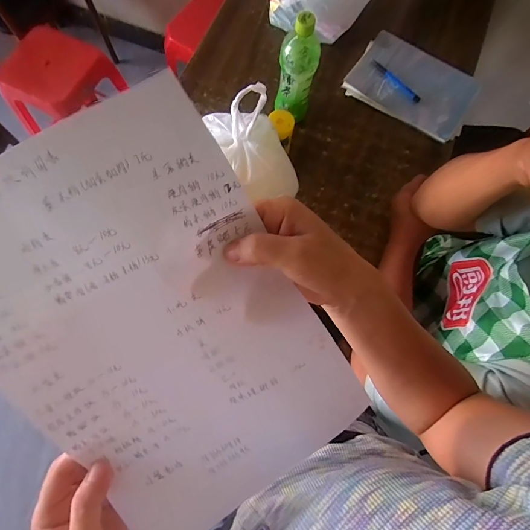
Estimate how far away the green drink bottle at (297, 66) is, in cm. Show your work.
Endpoints: (308, 11), (288, 112)
Real size: about 18.6 cm
Size in pixels = sqrt((308 - 288)^2 + (112 - 11)^2) = 103 px
Focal length: about 350 px
Distance = focal length * real size / size in pixels = 350 * 18.6 / 103 = 63.2 cm
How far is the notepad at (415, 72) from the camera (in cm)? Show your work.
Endpoints: (359, 59), (466, 112)
Real size: about 25.9 cm
Size in pixels = sqrt((466 - 359)^2 + (112 - 59)^2) = 119 px
Distance = focal length * real size / size in pixels = 350 * 25.9 / 119 = 76.2 cm
